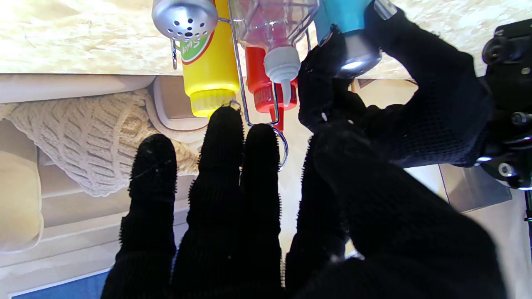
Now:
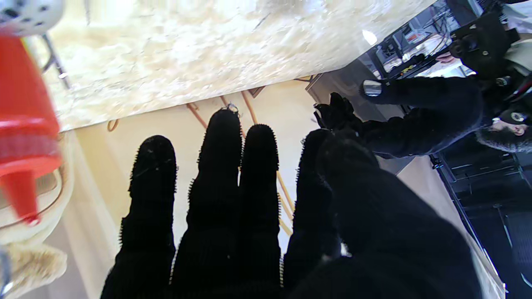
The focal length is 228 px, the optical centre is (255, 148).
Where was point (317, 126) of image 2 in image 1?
hidden
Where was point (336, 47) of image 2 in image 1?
hidden
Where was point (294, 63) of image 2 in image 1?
hidden
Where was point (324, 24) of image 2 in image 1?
[469, 37]
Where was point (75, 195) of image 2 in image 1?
hidden
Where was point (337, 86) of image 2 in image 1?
hidden
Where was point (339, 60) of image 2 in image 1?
hidden
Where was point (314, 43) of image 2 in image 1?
hidden
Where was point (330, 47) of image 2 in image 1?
hidden
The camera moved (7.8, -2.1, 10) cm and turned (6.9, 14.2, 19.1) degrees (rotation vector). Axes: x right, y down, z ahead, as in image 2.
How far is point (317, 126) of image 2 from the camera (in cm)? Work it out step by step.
Match in image 1: hidden, so can't triangulate
Depth by eye ≈ 71.9 cm
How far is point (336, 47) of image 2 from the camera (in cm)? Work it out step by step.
Match in image 1: hidden, so can't triangulate
Depth by eye ≈ 62.0 cm
